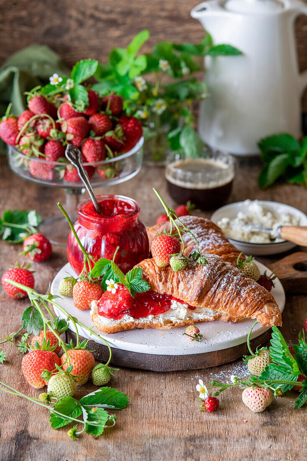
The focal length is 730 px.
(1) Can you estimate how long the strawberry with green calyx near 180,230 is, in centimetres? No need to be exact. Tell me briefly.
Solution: Roughly 9cm.
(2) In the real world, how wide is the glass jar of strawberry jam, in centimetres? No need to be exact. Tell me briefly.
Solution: About 8cm.
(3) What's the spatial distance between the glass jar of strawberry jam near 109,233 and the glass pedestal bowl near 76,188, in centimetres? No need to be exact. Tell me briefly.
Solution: Looks like 16cm.
